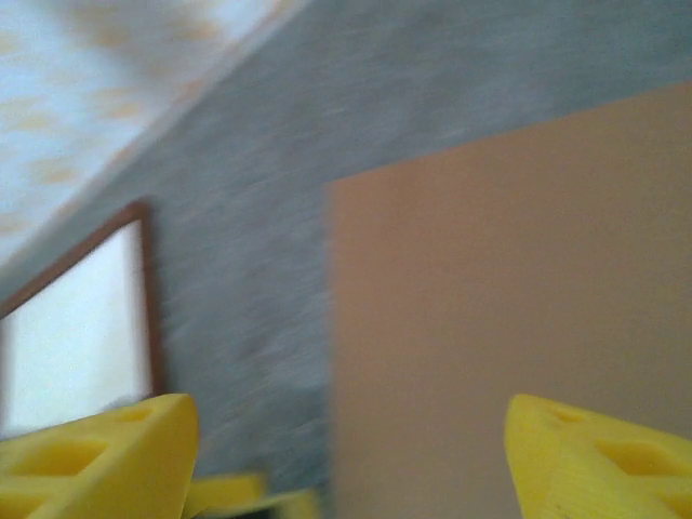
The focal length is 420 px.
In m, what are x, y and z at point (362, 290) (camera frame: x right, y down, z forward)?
(0.009, 0.024, 0.298)

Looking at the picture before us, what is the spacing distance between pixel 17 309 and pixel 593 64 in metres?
0.719

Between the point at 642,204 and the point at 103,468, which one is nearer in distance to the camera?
the point at 103,468

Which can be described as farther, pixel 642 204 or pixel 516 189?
pixel 516 189

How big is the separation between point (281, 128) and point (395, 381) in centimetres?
23.8

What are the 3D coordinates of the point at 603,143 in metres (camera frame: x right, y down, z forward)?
(0.142, -0.063, 0.235)

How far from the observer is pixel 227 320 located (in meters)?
0.364

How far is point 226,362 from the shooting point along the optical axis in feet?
1.166

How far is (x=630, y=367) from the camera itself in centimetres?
20.8

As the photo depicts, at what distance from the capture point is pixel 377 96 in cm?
32.5

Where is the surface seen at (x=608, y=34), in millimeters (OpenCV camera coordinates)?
(151, -130, 245)

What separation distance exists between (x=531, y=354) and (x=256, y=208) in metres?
0.249

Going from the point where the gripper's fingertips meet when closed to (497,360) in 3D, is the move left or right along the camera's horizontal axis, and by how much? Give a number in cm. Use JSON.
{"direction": "right", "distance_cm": 8.4}

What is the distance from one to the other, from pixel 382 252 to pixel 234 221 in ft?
0.523

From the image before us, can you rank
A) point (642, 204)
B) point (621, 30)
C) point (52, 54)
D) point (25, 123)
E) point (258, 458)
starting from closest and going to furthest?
point (642, 204) < point (621, 30) < point (258, 458) < point (52, 54) < point (25, 123)

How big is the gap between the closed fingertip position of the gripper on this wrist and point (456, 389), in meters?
0.176

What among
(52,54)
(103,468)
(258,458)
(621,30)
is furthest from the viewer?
(52,54)

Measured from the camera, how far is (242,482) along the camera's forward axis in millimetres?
308

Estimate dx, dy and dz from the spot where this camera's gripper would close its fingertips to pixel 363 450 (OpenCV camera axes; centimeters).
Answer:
(0.8, 9.2, 18.2)

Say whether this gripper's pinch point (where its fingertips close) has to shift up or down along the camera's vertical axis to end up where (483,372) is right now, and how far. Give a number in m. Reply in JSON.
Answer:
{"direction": "down", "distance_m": 0.033}

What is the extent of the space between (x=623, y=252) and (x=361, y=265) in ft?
0.521

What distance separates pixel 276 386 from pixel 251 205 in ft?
0.516

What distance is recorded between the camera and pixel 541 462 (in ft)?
0.255

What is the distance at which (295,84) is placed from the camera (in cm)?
37.7

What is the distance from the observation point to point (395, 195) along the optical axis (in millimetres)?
299

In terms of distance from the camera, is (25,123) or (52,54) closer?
(52,54)

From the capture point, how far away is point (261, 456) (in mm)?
318
